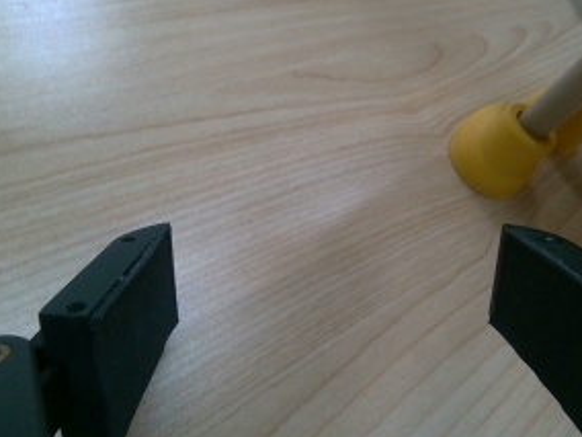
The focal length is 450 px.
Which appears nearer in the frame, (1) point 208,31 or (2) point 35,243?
(2) point 35,243

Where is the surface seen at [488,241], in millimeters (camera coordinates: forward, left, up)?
(169, -76, -9)

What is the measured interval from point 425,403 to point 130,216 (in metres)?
0.098

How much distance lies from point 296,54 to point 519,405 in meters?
0.152

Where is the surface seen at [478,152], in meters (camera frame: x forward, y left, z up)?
(0.176, -0.075, 0.026)

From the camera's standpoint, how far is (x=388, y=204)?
6.30 inches

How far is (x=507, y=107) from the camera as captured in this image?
0.560 ft

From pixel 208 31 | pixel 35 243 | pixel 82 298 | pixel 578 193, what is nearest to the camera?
pixel 82 298

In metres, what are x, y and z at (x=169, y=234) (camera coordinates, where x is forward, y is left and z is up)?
(0.092, 0.025, -0.003)

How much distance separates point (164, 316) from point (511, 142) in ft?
0.461

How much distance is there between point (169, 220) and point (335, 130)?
0.247 ft

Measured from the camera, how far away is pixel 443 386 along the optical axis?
0.130 m

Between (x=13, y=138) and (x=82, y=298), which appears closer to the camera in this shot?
(x=82, y=298)

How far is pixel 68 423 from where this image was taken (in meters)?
0.067

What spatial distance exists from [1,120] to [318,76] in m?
0.113

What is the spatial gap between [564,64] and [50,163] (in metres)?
0.294

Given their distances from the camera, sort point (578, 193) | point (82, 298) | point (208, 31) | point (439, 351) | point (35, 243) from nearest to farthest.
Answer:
point (82, 298) < point (35, 243) < point (439, 351) < point (208, 31) < point (578, 193)

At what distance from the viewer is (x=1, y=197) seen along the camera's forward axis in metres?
0.113

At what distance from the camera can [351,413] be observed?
116mm

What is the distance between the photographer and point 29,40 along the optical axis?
0.140 metres

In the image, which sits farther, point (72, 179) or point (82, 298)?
point (72, 179)

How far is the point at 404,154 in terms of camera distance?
6.97 inches

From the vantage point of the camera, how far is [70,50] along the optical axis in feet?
0.473
